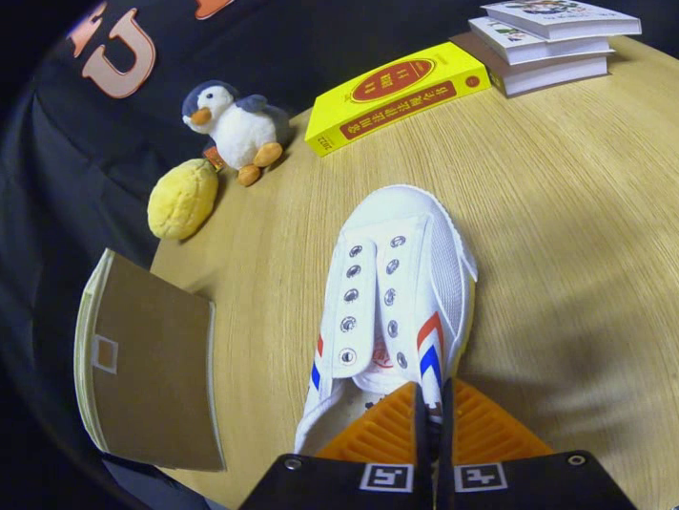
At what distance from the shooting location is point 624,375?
110 mm

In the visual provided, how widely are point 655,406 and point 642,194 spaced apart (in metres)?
0.181

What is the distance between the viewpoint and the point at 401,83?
36.2cm

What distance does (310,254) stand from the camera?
12.84 inches

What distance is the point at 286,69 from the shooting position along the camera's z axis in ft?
1.980

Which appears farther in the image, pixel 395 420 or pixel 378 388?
pixel 378 388

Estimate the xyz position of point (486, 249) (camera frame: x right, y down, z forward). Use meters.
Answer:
(0.107, -0.005, 0.212)

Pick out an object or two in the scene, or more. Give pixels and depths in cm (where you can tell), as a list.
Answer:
- penguin (236, 128): 46.2 cm
- shoe (396, 300): 15.0 cm
- yellow plush (183, 201): 50.8 cm
- yellow book (397, 95): 34.6 cm
- brown box (148, 371)
- table (652, 223): 13.6 cm

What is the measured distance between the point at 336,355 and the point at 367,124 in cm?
34.2

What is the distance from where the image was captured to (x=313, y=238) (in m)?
0.338

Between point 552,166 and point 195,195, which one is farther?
point 195,195

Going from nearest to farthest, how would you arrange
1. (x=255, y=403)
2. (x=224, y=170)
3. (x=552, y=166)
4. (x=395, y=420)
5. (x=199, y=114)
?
1. (x=395, y=420)
2. (x=552, y=166)
3. (x=255, y=403)
4. (x=199, y=114)
5. (x=224, y=170)

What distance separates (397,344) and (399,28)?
2.228ft

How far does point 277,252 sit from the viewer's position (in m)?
0.365

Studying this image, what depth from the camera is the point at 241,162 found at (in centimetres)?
49.4

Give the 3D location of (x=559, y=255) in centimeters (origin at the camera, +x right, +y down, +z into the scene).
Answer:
(14.7, 0.0, 17.4)

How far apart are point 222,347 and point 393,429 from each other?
294mm

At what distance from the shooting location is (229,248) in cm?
44.6
